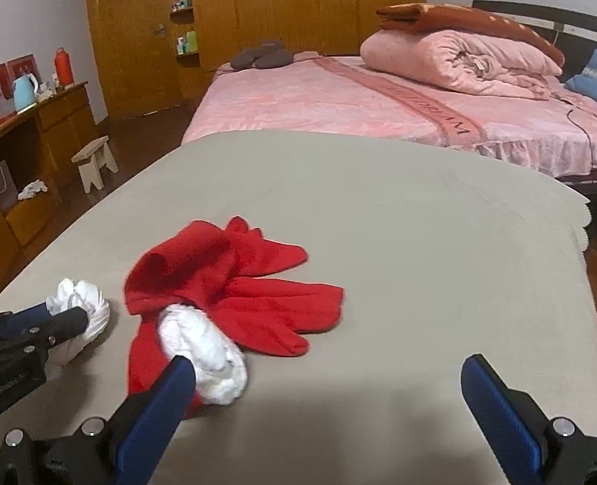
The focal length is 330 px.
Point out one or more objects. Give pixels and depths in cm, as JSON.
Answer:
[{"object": "small stool", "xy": [95, 163], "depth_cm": 169.1}, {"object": "pink bed", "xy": [381, 102], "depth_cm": 81.4}, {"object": "red cloth", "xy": [243, 294], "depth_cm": 20.7}]

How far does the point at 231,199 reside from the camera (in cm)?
33.4

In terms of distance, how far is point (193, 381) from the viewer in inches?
4.03

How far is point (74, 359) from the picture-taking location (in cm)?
18.9

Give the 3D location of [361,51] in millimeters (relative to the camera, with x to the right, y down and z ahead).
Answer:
(274, -902, 1320)

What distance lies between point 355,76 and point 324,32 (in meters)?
2.06

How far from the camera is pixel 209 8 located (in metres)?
2.35

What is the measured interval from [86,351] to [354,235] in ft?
0.76

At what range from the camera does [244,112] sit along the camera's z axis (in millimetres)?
808

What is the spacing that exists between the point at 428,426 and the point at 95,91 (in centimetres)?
410.3

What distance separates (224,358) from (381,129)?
63.7 cm

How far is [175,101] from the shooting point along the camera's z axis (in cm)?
323.8

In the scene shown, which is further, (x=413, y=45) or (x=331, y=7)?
(x=331, y=7)

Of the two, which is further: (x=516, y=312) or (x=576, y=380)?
(x=516, y=312)

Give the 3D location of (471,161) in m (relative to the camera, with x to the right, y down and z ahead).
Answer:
(0.209, -0.104, 0.352)

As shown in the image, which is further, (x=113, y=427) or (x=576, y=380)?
(x=576, y=380)

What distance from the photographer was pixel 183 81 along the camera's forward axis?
2.92 meters

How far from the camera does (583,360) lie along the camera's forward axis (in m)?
0.14
